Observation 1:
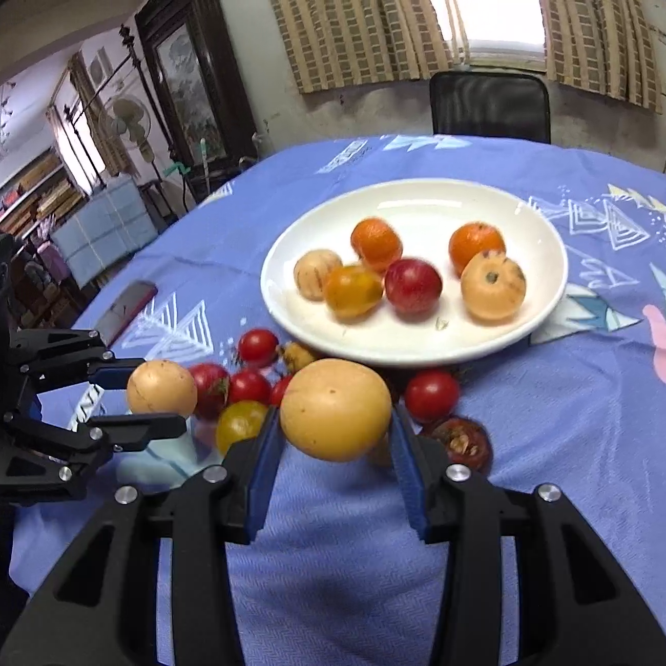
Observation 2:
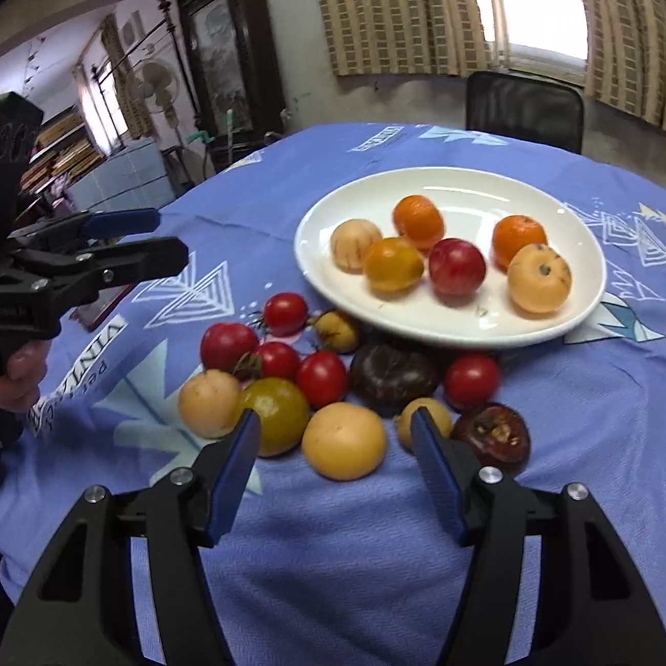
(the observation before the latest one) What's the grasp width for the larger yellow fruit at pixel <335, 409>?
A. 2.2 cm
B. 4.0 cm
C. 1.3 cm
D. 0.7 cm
B
